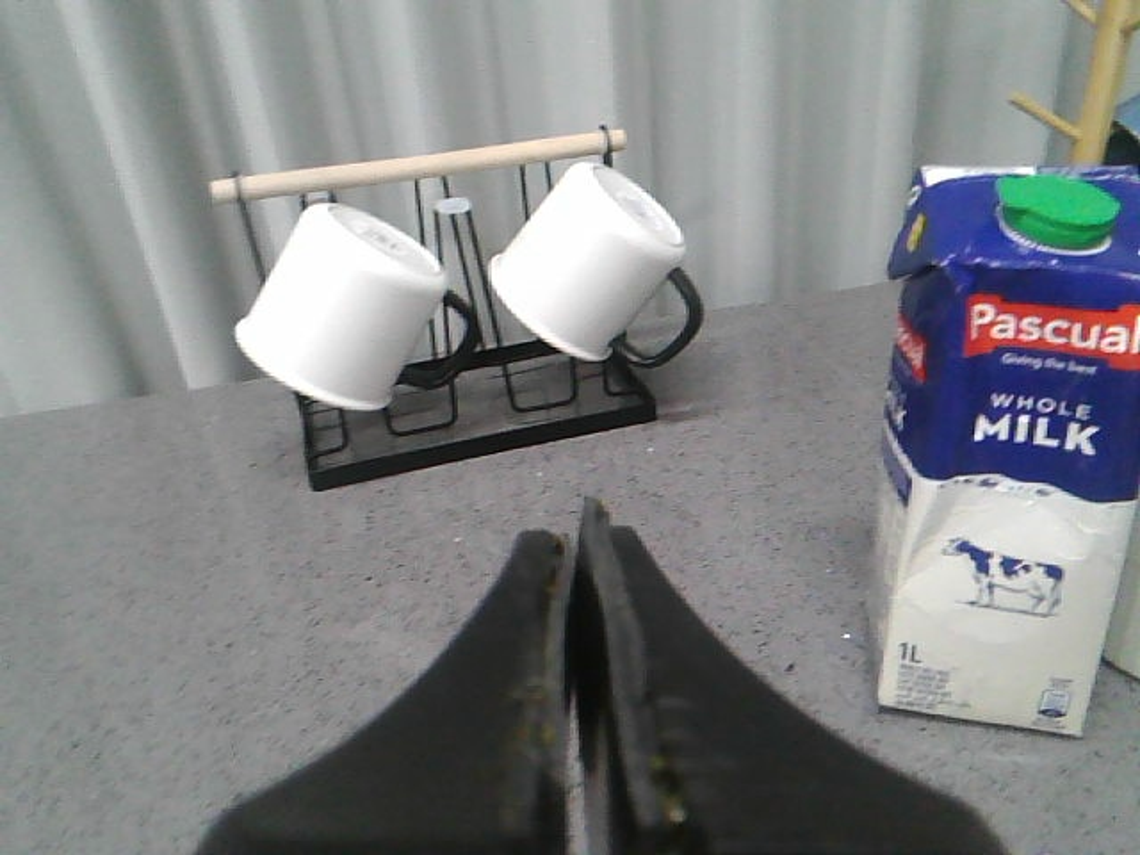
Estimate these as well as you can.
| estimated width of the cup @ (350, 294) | 12.5cm. |
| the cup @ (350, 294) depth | 45.5cm. |
